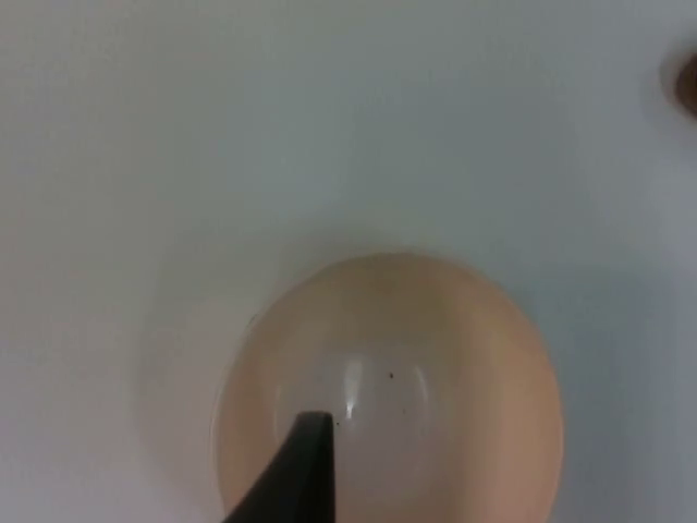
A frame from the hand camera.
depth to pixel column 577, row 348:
0.368 m.
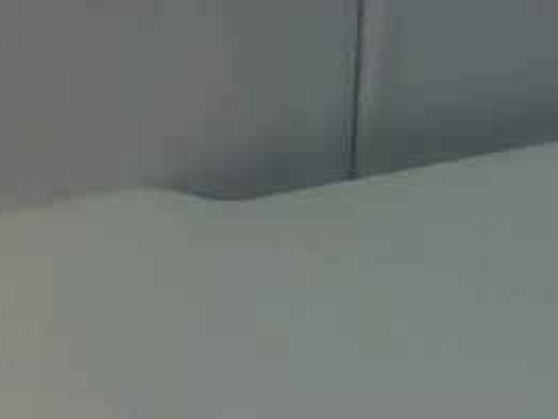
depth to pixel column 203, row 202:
0.765 m.
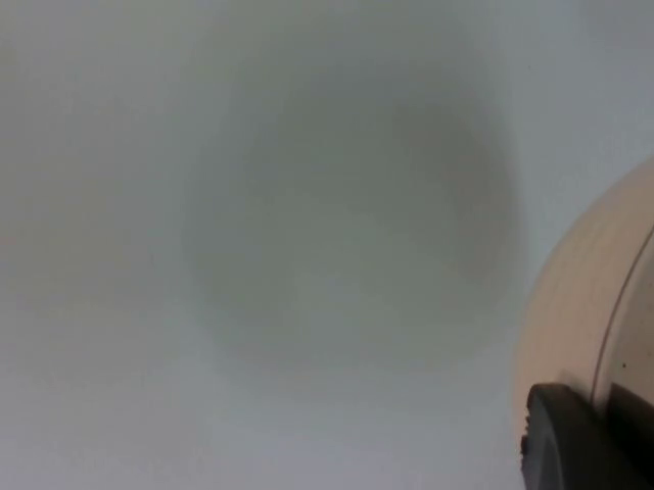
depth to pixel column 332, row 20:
0.246 m.
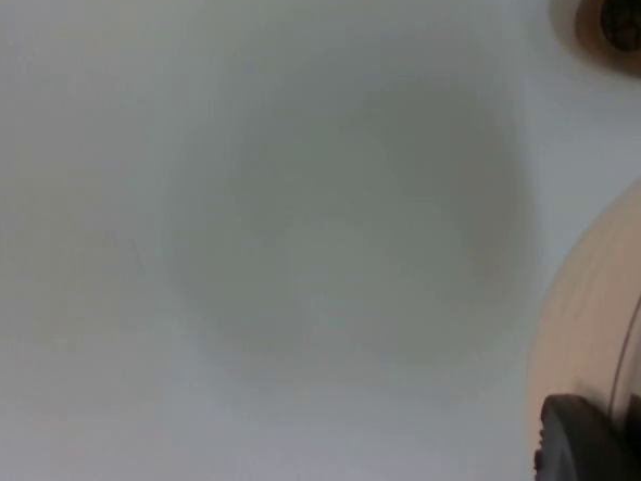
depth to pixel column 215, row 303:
0.235 m.
